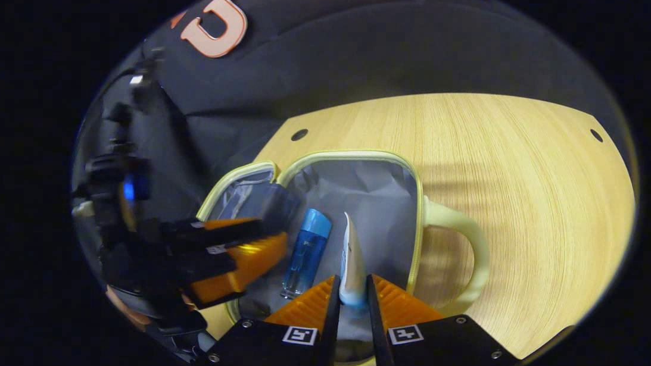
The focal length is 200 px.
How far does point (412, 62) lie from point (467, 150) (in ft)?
0.823

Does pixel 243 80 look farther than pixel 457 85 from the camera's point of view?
Yes

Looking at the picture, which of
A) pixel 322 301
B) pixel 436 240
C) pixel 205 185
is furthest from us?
pixel 205 185

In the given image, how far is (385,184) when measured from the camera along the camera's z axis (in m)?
0.266

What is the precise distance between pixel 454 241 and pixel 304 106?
1.783ft

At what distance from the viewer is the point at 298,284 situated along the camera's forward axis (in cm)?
23.2

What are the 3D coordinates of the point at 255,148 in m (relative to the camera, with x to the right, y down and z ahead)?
(-0.291, -0.164, 0.746)

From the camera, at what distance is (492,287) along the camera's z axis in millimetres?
122

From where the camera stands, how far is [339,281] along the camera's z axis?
124 millimetres

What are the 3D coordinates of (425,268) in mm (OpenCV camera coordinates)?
(118, 117, 186)

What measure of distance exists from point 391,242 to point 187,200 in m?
0.731

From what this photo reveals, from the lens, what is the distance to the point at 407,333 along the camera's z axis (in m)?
0.049

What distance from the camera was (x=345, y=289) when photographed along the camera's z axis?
0.347ft

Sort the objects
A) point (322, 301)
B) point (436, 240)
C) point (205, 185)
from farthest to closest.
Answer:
point (205, 185) > point (436, 240) > point (322, 301)

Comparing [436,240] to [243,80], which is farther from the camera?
[243,80]

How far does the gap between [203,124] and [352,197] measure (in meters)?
0.745

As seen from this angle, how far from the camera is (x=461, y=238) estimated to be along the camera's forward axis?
18.3cm

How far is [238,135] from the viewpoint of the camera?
0.723m

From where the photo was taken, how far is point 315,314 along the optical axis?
81 millimetres

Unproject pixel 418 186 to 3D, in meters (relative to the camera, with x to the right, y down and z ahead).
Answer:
(0.095, 0.003, 0.179)

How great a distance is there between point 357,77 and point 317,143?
0.215 metres

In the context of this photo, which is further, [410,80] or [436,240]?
[410,80]

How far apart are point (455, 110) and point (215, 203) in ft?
1.981
